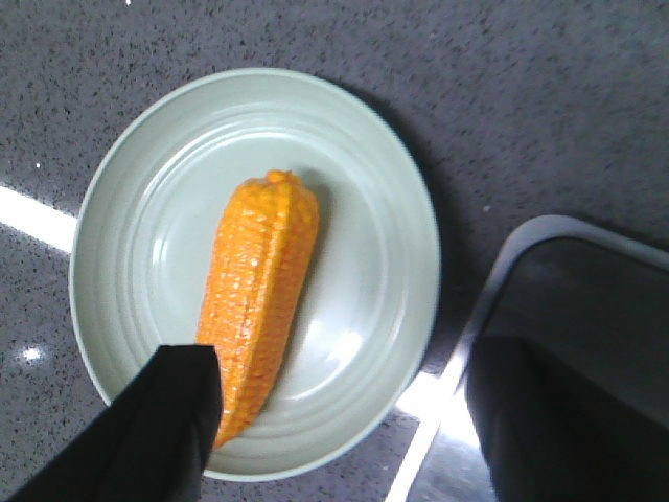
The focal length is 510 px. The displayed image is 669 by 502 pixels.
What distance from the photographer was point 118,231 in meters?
0.30

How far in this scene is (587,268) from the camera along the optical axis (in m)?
0.20

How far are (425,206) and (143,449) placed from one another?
18.3cm

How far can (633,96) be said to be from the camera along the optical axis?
237mm

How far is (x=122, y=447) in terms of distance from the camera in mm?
76

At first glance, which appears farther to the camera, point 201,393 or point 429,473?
point 429,473

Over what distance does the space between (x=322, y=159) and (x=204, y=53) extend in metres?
0.10

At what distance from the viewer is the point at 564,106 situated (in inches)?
9.60

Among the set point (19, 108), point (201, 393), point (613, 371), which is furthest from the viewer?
point (19, 108)

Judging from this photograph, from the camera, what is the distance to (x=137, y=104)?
302 millimetres

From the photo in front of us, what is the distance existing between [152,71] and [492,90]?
0.19m

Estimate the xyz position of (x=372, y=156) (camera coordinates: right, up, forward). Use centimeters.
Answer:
(2.1, 4.1, 25.7)

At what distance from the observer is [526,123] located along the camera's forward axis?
0.25 metres

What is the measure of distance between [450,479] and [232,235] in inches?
5.56

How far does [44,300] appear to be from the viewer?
0.31m

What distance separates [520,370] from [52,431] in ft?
1.01

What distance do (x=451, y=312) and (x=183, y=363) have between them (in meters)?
0.17

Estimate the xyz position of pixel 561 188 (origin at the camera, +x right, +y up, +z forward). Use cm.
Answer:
(10.7, 2.3, 24.0)

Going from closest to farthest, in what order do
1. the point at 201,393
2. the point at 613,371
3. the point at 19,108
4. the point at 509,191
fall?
the point at 201,393 → the point at 613,371 → the point at 509,191 → the point at 19,108

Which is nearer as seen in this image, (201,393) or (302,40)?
(201,393)

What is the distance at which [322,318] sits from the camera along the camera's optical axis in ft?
0.86

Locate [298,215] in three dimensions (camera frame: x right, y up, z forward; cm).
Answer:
(-1.5, 1.1, 23.7)

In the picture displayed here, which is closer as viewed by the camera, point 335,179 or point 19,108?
point 335,179
